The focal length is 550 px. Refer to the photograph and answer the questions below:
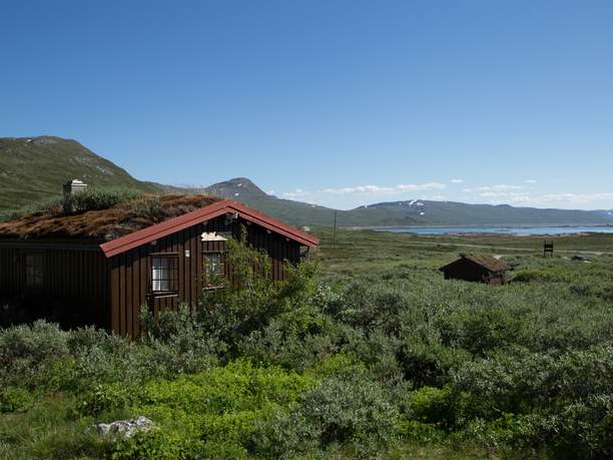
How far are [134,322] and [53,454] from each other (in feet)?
20.9

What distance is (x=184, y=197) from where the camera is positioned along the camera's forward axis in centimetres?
1697

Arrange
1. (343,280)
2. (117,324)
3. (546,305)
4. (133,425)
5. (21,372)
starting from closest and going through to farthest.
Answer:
(133,425) → (21,372) → (117,324) → (546,305) → (343,280)

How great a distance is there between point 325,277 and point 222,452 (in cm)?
2865

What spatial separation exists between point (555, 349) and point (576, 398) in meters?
3.47

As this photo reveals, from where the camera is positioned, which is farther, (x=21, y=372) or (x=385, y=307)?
(x=385, y=307)

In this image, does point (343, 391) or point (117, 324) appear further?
point (117, 324)

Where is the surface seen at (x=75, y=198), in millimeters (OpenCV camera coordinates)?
(-7535, -1009, 18051)

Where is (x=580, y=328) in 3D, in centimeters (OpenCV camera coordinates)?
(642, 230, 1282)

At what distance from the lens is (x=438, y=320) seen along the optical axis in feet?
46.2

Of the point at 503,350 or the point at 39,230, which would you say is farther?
the point at 39,230

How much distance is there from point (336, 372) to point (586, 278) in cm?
2260

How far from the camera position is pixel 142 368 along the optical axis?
429 inches

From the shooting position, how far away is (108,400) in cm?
928

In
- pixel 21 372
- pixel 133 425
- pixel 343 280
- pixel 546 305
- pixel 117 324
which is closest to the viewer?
pixel 133 425

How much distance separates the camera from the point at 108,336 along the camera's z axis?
13131mm

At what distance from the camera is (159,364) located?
1127cm

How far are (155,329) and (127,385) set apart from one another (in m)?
4.04

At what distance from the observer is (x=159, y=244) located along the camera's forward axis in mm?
14746

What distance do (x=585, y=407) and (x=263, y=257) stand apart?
8971 millimetres

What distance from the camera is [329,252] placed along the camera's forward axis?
79464 millimetres

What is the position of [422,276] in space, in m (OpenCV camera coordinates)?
(6.89, 2.75, 32.70)

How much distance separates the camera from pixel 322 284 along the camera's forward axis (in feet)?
63.8
